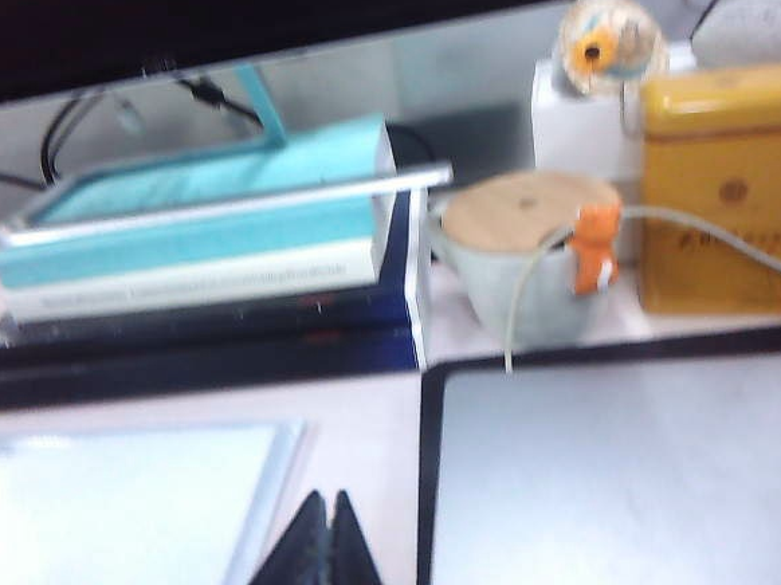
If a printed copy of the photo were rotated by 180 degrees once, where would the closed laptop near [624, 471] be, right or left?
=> left
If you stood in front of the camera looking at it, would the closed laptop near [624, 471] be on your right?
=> no
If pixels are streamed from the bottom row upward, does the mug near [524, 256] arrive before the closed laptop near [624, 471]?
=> no
